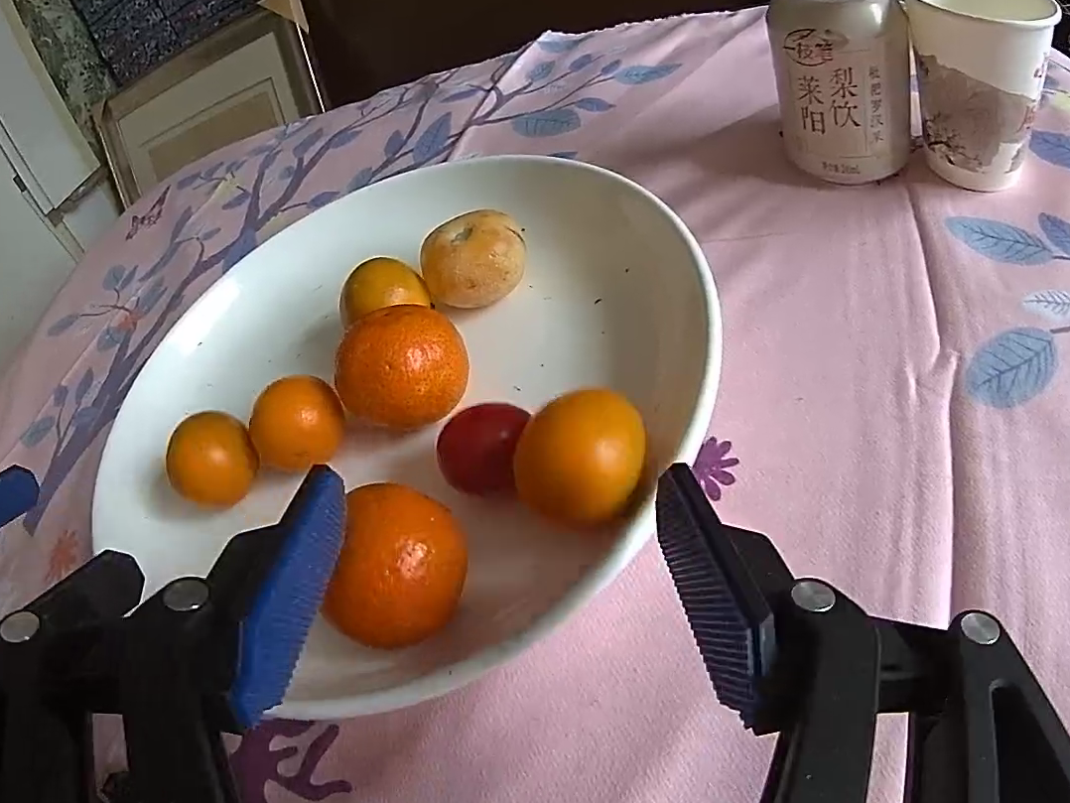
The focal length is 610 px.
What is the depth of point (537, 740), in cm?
13.3
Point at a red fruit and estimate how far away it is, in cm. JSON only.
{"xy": [479, 439], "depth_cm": 17.5}
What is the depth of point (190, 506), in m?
0.223
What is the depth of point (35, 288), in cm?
111.1
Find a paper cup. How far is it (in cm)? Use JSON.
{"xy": [976, 26], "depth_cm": 15.5}
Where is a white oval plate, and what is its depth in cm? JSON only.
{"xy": [617, 304], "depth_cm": 22.7}
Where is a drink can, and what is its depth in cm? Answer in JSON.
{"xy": [838, 26], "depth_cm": 19.4}
